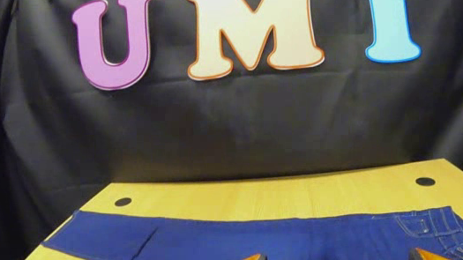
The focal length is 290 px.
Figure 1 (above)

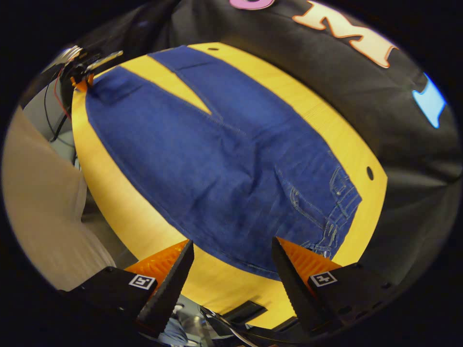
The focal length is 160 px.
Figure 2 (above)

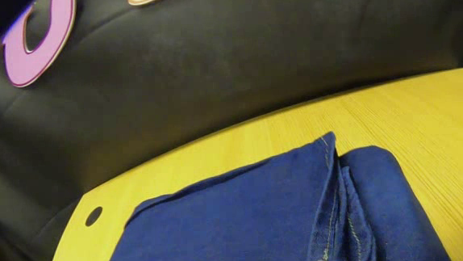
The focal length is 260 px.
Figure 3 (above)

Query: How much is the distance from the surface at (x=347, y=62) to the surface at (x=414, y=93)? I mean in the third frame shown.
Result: 0.125 m
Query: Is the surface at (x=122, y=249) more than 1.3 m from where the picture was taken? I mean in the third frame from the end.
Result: no
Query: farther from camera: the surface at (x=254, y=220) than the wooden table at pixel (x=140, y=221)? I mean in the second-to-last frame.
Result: yes
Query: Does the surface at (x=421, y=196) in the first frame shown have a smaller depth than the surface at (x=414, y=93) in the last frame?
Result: no
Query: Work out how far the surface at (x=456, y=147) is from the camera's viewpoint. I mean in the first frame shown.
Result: 0.722 m
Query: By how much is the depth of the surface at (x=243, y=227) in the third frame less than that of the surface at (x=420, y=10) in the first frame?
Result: 0.434 m
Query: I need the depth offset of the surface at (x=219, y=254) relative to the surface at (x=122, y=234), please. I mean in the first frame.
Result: -0.099 m
